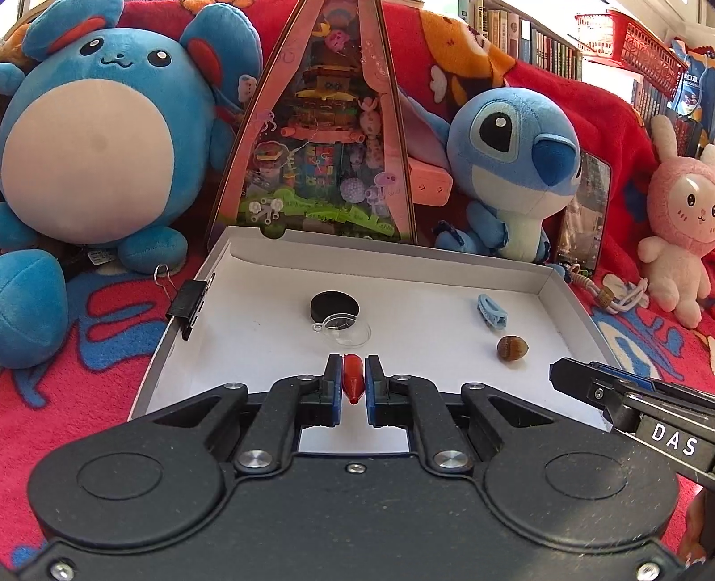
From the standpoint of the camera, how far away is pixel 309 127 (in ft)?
0.75

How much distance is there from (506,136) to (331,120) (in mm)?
138

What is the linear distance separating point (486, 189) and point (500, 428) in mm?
238

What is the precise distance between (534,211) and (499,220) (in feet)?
0.11

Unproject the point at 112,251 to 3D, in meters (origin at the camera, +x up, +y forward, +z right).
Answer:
(0.026, 0.234, -0.211)

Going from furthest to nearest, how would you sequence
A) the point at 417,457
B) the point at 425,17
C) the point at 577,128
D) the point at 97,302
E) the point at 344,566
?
the point at 577,128
the point at 425,17
the point at 97,302
the point at 417,457
the point at 344,566

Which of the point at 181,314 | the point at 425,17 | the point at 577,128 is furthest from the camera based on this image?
the point at 577,128

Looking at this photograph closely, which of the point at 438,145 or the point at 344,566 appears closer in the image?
the point at 344,566

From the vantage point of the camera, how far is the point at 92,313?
18.7cm

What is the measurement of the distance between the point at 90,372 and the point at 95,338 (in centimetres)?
3.0

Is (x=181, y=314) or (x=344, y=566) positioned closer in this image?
(x=344, y=566)

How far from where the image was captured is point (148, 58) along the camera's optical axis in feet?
0.52

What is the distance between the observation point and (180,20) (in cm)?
18.7

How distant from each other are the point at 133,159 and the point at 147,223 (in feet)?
0.18

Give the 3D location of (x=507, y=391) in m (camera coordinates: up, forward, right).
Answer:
(-0.075, 0.201, 0.104)

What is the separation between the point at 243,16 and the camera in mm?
181

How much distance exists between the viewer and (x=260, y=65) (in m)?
0.20

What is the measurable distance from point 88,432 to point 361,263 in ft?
0.75

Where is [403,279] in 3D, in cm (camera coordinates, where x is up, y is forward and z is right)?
(0.1, 27.7, 4.0)

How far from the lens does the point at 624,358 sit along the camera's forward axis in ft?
0.78

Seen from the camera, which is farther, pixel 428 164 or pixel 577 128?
pixel 577 128

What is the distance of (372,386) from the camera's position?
0.357 ft

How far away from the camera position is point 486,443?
0.07 m
